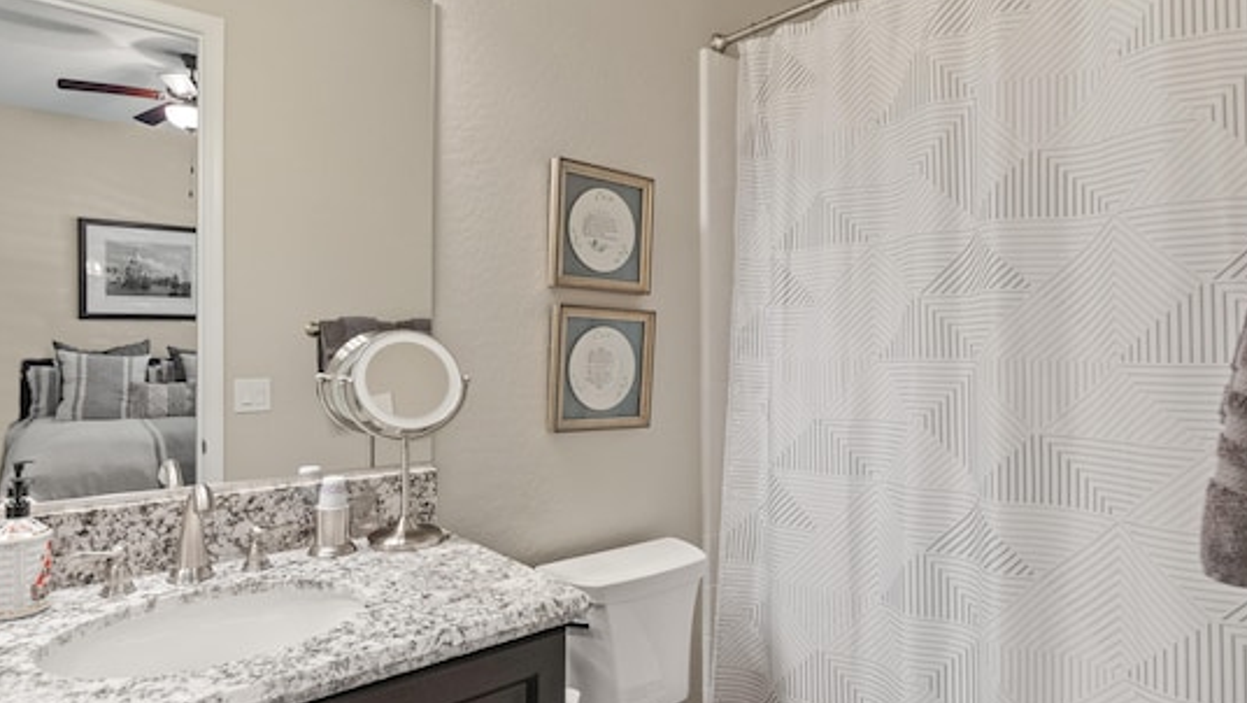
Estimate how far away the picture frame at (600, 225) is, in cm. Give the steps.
Edge pixels: (600, 165), (600, 291)
Actual span ≈ 30.9 cm
Apparent span = 291 - 165 = 126 px
Focal length ≈ 720 px
Distance = focal length × actual span / apparent span = 720 × 30.9 / 126 = 176.6 cm
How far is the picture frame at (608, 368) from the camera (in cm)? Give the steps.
Edge pixels: (602, 307), (602, 431)
Actual span ≈ 30.8 cm
Apparent span = 431 - 307 = 124 px
Distance = focal length × actual span / apparent span = 720 × 30.8 / 124 = 178.8 cm
